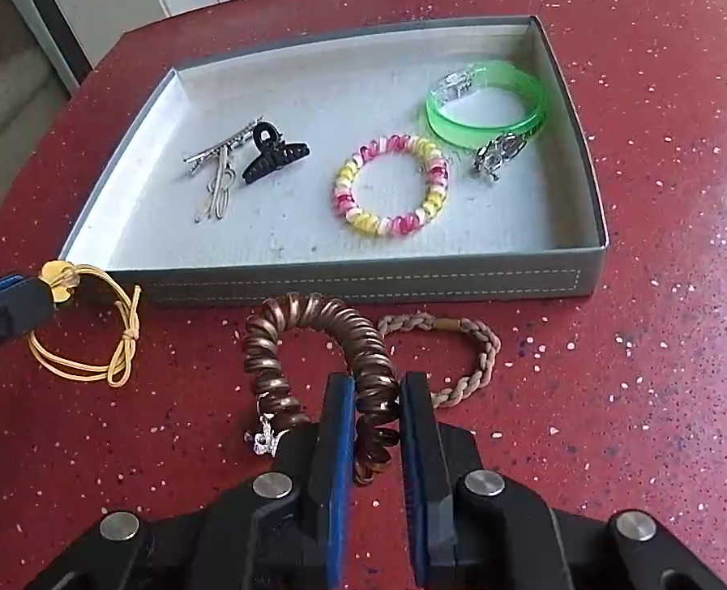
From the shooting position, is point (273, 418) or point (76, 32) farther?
point (76, 32)

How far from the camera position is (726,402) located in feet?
0.559

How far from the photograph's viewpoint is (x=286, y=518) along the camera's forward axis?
73 millimetres

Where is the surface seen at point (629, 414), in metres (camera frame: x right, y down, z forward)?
(0.109, 0.051, 0.181)

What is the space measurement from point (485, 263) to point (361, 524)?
0.382 ft

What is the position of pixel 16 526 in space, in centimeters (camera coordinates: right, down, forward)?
(-19.2, 13.2, 20.6)

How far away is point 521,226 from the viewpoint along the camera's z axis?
0.239 m

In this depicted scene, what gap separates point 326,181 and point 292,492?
23.2cm

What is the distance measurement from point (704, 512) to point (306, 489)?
0.171 metres

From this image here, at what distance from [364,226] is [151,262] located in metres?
0.134

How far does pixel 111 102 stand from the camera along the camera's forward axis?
433 millimetres

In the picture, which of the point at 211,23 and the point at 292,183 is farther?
the point at 211,23

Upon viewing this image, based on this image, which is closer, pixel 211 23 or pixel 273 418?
pixel 273 418

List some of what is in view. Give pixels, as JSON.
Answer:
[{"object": "brown coil tie", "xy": [318, 351]}, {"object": "yellow hair tie", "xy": [95, 331]}]

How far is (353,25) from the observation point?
400 millimetres

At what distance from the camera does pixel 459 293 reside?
0.221 m

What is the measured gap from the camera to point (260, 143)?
29.2cm

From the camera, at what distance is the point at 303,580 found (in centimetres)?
6.4
